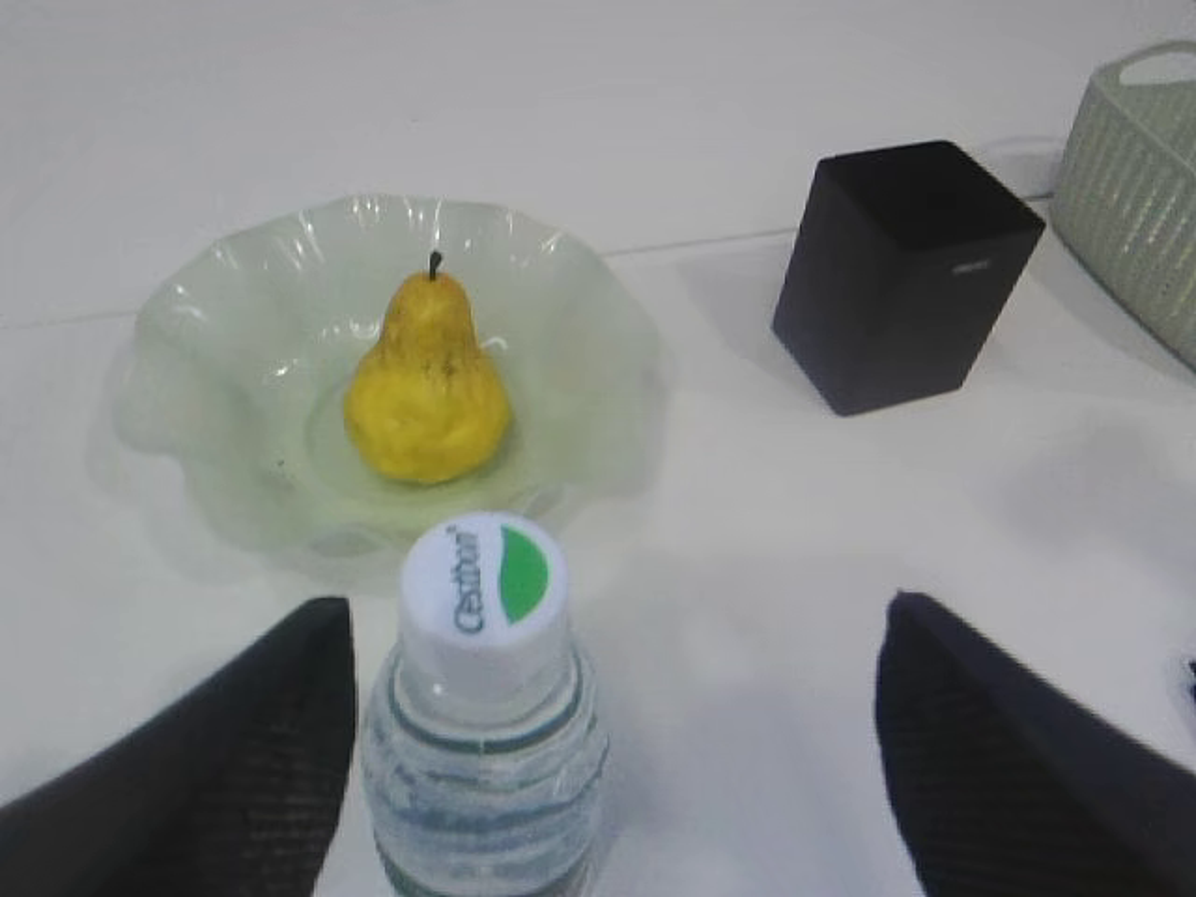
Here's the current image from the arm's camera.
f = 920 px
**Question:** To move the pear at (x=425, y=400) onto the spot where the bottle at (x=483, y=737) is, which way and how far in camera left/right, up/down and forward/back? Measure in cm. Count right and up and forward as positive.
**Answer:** (+4.5, -7.1, -17.6)

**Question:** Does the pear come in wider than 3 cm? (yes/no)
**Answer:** Yes.

